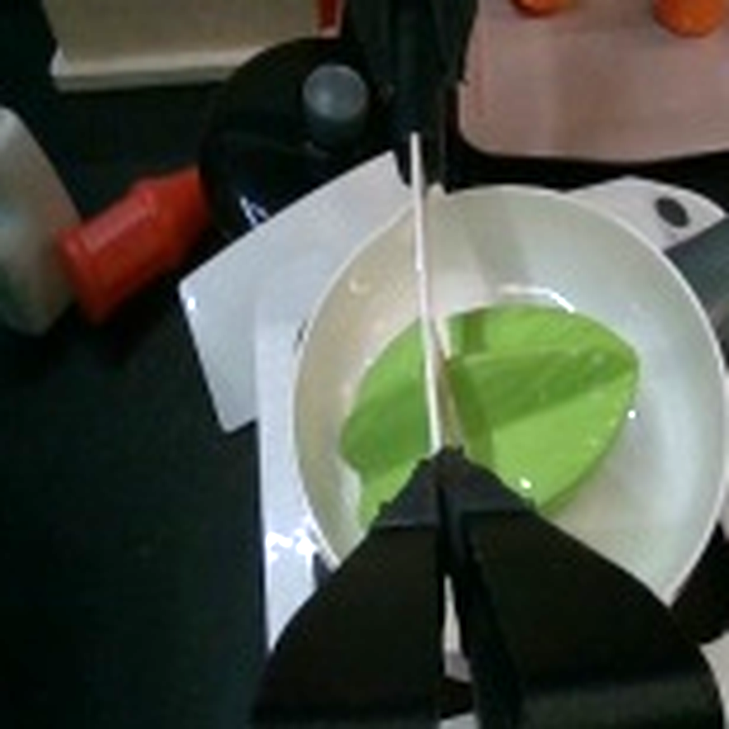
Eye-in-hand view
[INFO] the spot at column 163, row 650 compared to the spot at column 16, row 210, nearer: spot at column 163, row 650
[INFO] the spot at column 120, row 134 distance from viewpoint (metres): 0.413
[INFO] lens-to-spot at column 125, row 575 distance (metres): 0.264
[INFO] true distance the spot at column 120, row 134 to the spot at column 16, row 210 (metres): 0.120
